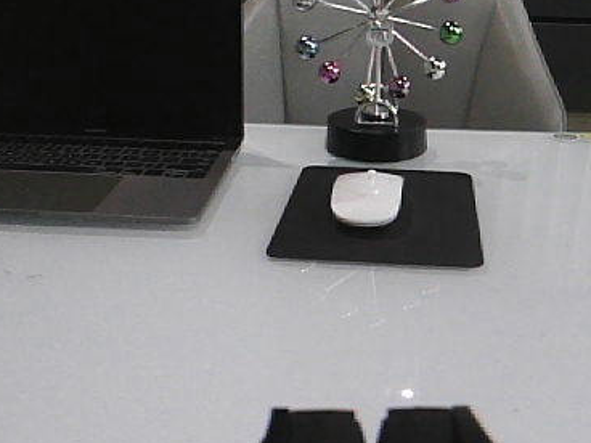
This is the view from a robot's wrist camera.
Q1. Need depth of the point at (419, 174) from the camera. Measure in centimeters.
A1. 74.1 centimeters

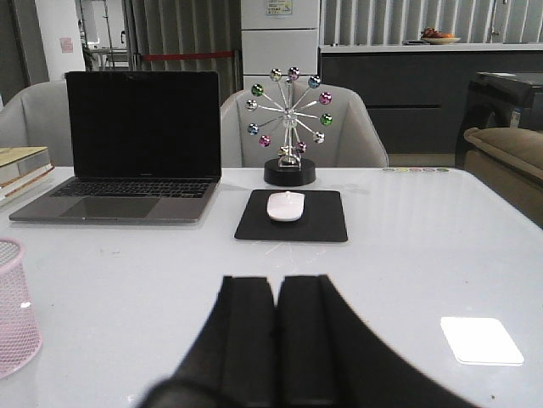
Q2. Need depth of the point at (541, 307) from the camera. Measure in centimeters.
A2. 43.7 centimeters

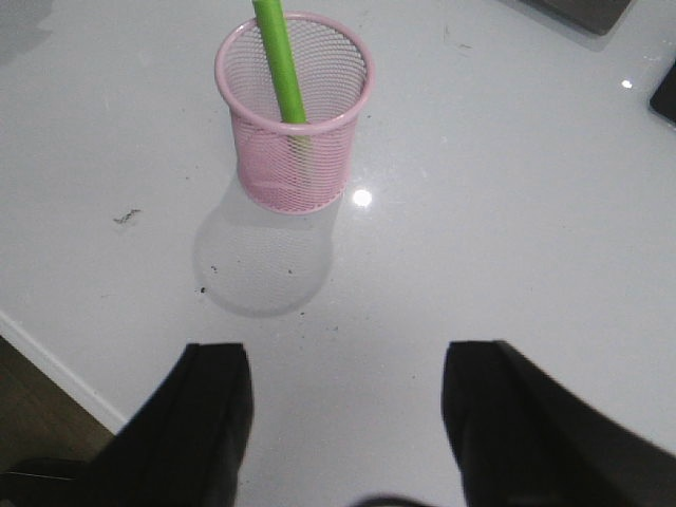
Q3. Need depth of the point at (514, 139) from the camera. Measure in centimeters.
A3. 40.8 centimeters

